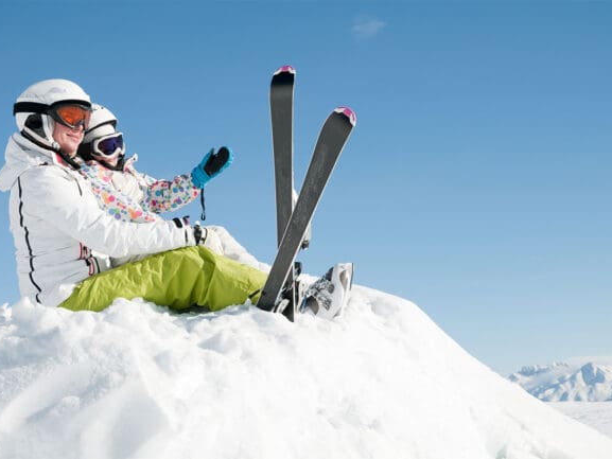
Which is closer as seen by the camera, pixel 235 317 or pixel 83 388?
pixel 83 388

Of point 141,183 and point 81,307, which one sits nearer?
point 81,307

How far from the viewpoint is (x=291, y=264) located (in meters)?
5.03

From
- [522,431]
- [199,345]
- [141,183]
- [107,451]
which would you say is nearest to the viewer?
[107,451]

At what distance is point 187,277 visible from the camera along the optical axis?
17.2 feet

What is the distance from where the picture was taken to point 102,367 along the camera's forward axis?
13.5 ft

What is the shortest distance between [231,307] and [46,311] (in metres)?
1.37

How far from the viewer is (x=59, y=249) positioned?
5186 millimetres

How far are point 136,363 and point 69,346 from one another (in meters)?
0.49

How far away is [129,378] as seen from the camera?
3.98 metres

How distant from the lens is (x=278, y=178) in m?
5.26

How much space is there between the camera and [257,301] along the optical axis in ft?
17.1

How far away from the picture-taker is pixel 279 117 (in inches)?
203

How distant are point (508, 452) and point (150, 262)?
10.3 ft

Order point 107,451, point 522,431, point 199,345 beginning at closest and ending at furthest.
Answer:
point 107,451 < point 199,345 < point 522,431

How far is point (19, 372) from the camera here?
13.6 feet

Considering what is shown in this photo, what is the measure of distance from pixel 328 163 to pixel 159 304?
68.8 inches

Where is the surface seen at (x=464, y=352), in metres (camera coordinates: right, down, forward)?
(1.57, 1.23, 6.74)

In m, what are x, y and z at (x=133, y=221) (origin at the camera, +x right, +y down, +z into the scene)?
(-1.41, -0.07, 5.47)

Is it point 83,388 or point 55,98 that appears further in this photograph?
point 55,98

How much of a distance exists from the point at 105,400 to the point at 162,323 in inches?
37.0

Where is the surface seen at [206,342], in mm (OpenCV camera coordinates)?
(-681, 774, 4593)

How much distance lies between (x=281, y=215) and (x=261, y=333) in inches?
40.0
